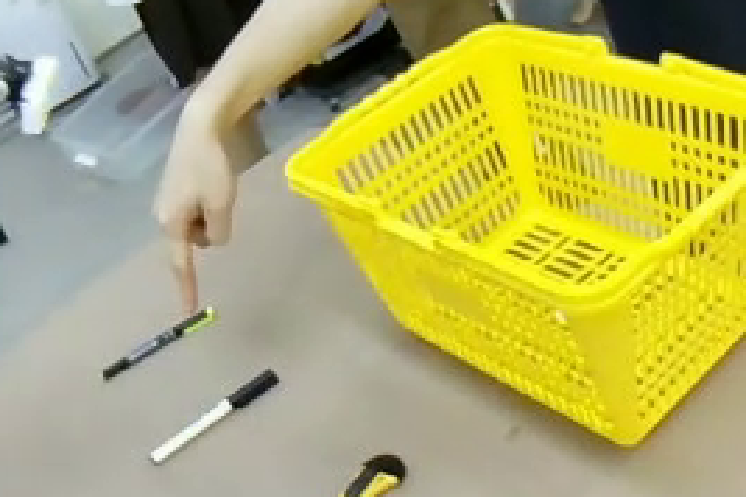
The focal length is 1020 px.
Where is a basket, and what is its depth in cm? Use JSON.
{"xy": [560, 208], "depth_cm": 95.4}
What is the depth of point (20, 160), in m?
3.67
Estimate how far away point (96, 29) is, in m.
3.88
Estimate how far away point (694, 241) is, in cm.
64.1
